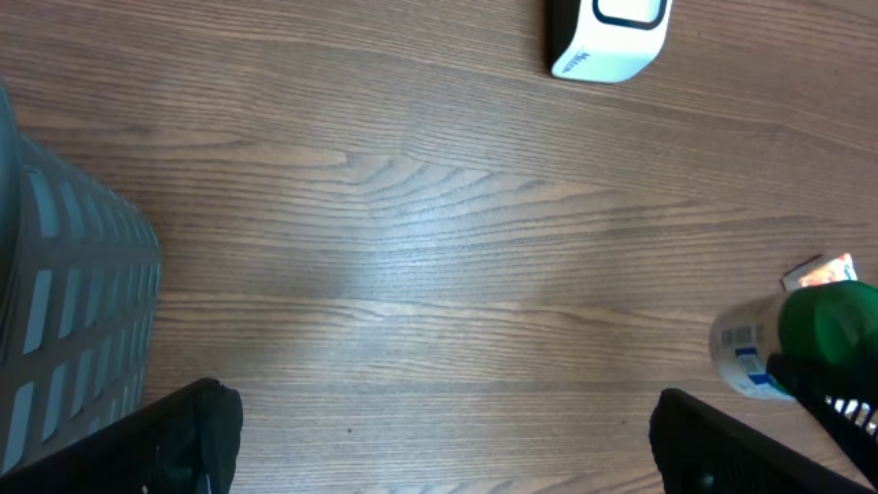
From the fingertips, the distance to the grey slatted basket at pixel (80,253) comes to 166 millimeters.
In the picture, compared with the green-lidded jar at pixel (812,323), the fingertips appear lower.
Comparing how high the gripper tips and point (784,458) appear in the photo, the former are higher.
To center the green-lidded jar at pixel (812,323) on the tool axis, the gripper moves 209 millimeters right and 74 millimeters down.
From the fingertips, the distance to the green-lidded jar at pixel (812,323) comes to 259 millimeters.
